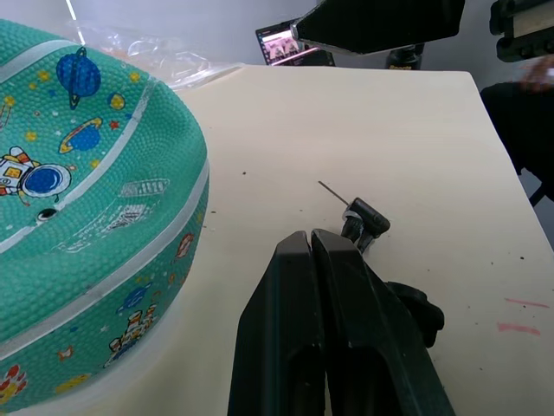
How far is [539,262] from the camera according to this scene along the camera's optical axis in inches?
8.33

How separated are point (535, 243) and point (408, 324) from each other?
22.0 cm

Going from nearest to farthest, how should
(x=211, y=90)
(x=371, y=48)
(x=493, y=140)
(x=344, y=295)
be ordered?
(x=344, y=295), (x=371, y=48), (x=493, y=140), (x=211, y=90)

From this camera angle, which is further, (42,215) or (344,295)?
(42,215)

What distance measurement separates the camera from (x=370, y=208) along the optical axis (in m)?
0.220

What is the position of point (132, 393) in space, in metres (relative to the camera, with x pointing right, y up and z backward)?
(-0.065, -0.085, -0.156)

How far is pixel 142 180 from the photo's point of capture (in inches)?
5.89

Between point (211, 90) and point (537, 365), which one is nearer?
point (537, 365)

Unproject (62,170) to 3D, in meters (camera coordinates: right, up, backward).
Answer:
(-0.100, 0.017, -0.160)

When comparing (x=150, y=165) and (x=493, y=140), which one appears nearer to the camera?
(x=150, y=165)

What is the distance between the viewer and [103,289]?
10.5 cm

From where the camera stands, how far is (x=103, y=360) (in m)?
0.126

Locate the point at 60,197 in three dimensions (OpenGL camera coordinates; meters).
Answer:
(-0.097, 0.005, -0.153)

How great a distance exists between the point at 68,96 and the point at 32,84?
1.4 centimetres

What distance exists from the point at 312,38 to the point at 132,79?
3.57 inches

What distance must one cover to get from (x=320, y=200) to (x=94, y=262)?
0.603 feet

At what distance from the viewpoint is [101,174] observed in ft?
0.531

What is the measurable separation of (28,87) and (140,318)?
0.381 ft

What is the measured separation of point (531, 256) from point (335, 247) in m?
0.204

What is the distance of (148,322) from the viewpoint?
13.7 cm

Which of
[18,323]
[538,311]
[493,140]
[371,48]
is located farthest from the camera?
[493,140]

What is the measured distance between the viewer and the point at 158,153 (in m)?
0.160

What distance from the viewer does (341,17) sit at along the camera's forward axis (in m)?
0.131
